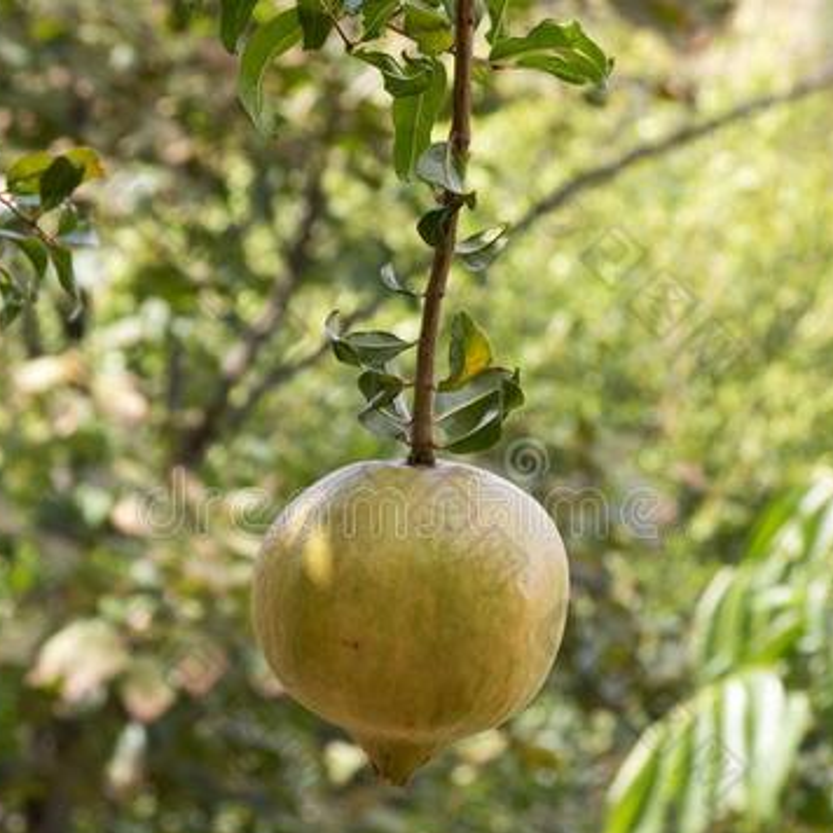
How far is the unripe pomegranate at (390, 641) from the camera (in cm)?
69.9
